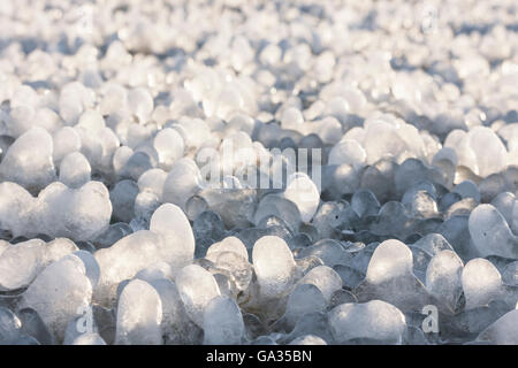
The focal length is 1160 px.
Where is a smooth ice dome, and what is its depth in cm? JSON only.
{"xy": [59, 293], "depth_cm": 76.0}
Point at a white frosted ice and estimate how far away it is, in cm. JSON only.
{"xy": [273, 266], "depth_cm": 82.6}
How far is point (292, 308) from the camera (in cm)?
79.4
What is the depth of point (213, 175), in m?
1.066
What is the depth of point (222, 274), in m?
0.818
